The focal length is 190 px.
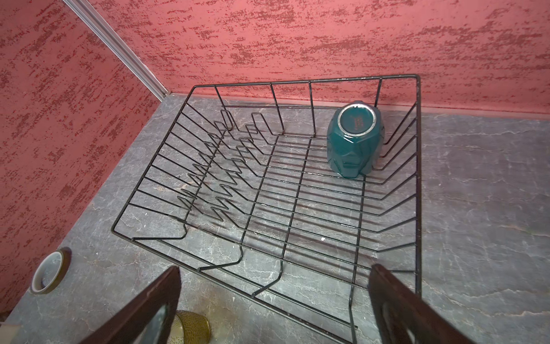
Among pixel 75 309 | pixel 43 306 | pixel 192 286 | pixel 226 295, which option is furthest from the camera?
pixel 43 306

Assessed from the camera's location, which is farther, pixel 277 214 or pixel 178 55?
pixel 178 55

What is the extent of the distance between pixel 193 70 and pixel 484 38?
25.07 inches

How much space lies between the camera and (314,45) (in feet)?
1.245

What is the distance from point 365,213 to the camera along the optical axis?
33.0 cm

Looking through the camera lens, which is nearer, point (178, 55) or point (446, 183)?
point (446, 183)

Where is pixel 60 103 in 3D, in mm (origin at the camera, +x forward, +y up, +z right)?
(526, 163, -576)

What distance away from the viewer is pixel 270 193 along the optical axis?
0.396 metres

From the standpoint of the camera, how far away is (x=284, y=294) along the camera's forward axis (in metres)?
0.313

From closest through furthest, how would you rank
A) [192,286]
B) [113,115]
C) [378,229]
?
[378,229], [192,286], [113,115]

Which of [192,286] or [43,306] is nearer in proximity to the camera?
[192,286]

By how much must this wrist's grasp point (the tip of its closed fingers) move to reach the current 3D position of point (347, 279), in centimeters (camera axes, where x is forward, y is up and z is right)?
(20.3, -11.1, 11.8)

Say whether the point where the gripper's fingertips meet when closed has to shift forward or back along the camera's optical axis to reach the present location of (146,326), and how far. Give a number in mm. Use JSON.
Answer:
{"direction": "back", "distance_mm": 20}

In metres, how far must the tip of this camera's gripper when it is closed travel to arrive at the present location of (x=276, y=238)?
0.249

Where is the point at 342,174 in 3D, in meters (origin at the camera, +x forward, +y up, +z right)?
(0.334, -0.012, 0.123)

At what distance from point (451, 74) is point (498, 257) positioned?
0.899 feet

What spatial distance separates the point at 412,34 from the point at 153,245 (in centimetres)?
62.2

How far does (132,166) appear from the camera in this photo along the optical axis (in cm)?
58.5

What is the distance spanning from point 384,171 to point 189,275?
1.355 ft

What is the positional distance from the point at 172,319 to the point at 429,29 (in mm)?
439

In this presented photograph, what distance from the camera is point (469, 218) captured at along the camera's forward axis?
0.937 ft

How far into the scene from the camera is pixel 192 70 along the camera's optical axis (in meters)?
0.593

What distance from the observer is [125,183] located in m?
0.562

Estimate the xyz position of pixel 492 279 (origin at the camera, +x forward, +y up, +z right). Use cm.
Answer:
(25.0, -13.7, 28.7)

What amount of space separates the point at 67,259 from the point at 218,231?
0.424m

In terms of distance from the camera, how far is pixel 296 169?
1.343ft

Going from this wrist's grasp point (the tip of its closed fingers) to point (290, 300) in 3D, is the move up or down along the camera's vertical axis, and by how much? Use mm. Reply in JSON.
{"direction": "down", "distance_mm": 146}
